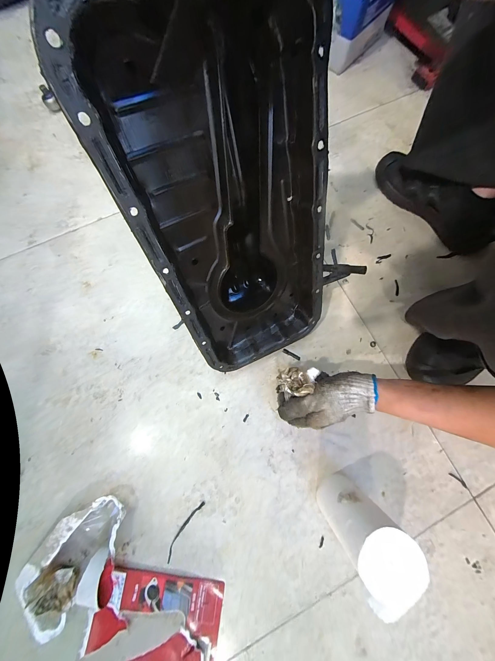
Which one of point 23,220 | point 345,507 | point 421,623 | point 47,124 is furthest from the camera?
point 47,124

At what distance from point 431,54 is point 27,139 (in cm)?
104.5

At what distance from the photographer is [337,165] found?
0.532 meters

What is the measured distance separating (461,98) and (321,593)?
79.3 cm

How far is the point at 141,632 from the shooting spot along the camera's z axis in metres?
0.345

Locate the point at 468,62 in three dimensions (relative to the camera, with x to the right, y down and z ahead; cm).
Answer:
(31.6, -38.3, 32.5)

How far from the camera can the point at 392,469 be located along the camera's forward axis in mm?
399

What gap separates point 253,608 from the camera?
14.20 inches

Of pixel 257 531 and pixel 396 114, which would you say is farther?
pixel 396 114

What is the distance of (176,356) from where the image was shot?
17.12 inches

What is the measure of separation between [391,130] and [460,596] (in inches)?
36.12

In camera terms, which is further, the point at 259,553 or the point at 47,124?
the point at 47,124

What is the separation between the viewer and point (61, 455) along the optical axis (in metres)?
0.405

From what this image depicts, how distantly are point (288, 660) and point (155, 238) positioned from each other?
63.2cm

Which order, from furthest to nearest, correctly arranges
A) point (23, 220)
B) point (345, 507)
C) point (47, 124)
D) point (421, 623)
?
point (47, 124) → point (23, 220) → point (421, 623) → point (345, 507)

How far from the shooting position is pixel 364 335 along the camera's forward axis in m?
0.446

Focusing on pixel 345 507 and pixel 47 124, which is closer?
pixel 345 507

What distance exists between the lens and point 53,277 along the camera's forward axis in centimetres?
46.9

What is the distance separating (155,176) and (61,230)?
426 mm

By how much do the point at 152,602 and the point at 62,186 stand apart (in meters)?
0.820

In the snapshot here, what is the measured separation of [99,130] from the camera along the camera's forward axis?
0.160 metres

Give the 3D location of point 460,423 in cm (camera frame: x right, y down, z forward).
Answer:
(25.4, 11.1, 27.1)

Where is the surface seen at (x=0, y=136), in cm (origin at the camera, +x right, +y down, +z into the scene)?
(-59.7, -46.8, 54.9)
